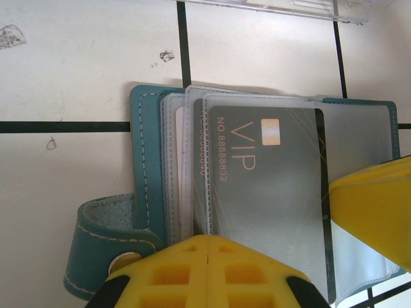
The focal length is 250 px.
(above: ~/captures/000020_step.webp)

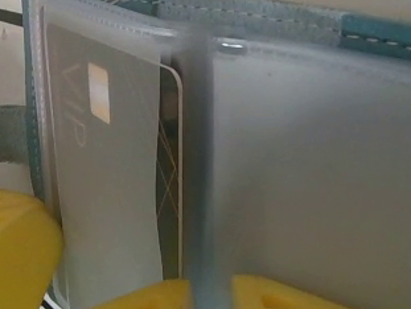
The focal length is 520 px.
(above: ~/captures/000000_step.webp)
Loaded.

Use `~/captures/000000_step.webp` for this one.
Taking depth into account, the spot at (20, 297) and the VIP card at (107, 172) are 4.3 cm apart.
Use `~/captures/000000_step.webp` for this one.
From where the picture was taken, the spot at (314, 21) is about 7.7 cm away.
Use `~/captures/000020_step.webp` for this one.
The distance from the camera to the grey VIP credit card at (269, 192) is 10.5 cm.
